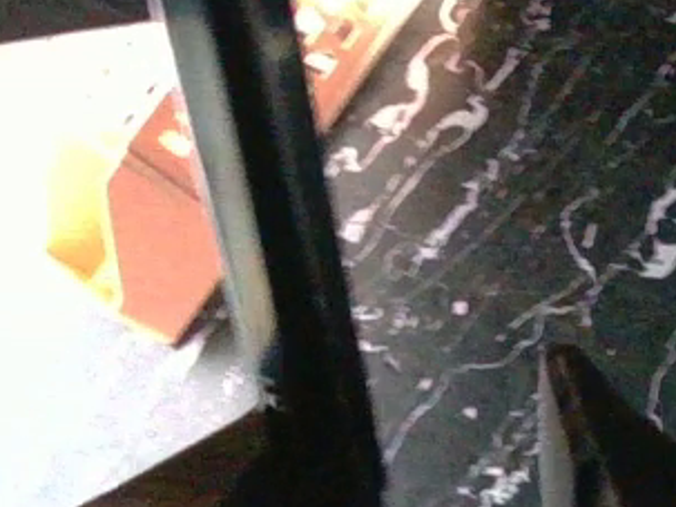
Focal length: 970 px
Between the surface at column 619, row 74 and the surface at column 68, row 3, the lens is nearest to the surface at column 68, row 3.
Between the surface at column 170, row 496 and the surface at column 449, row 264, the more distant from the lens is the surface at column 449, row 264.
The camera sees the surface at column 121, row 501 at a depth of 90 millimetres.
Between the surface at column 221, row 10 and the surface at column 498, row 398, the one that lies farther from the camera is the surface at column 498, row 398.
Taking depth into account, the surface at column 221, row 10 and the surface at column 619, row 74 are 374 millimetres apart.
The distance separating the surface at column 498, row 398 and the surface at column 121, row 501 is roughly 314 millimetres.
